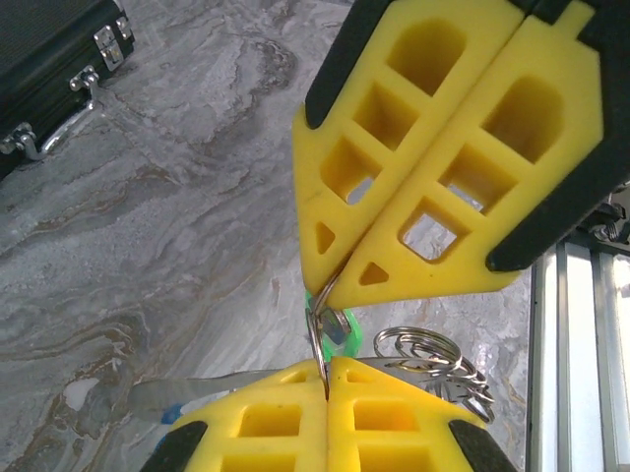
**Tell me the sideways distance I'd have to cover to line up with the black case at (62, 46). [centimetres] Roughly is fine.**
Left by 25 cm.

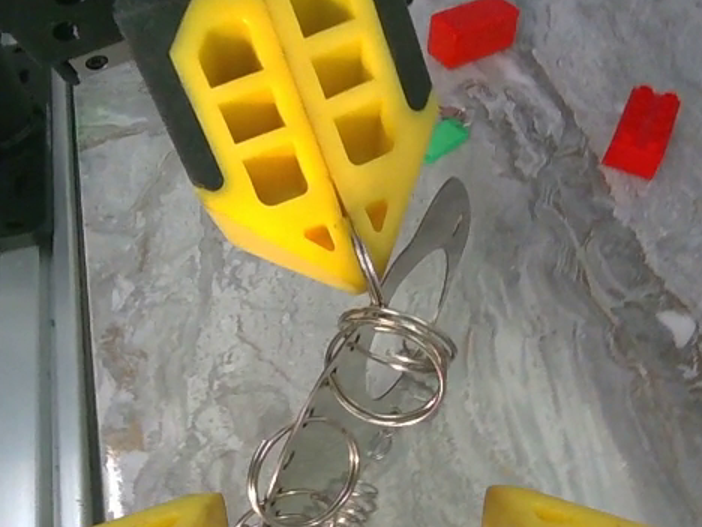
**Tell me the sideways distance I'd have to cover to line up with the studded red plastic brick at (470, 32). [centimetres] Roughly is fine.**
Right by 9 cm.

